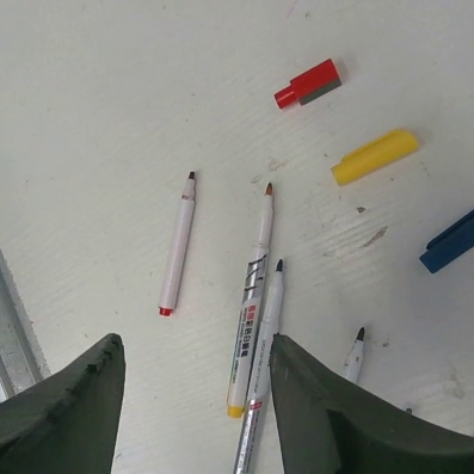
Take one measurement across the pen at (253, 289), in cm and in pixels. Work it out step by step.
Actual span ≈ 13.7 cm
Endpoints: (233, 417), (270, 183)
Apparent span = sqrt((270 - 233)^2 + (417 - 183)^2) = 237 px
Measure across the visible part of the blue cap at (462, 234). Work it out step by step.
Actual span ≈ 1.4 cm
Endpoints: (455, 223), (471, 247)
Apparent span = sqrt((471 - 455)^2 + (247 - 223)^2) = 29 px
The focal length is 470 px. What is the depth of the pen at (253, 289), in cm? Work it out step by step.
Distance from the camera = focal length * actual span / apparent span = 470 * 13.7 / 237 = 27.2 cm
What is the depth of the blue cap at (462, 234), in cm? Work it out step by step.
Distance from the camera = focal length * actual span / apparent span = 470 * 1.4 / 29 = 22.7 cm
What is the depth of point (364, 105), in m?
0.242
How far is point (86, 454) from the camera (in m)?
0.098
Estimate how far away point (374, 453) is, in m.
0.062
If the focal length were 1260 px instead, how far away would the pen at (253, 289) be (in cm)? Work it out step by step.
Distance from the camera = focal length * actual span / apparent span = 1260 * 13.7 / 237 = 72.8 cm
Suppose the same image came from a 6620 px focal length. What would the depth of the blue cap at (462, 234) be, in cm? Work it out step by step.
Distance from the camera = focal length * actual span / apparent span = 6620 * 1.4 / 29 = 319.6 cm
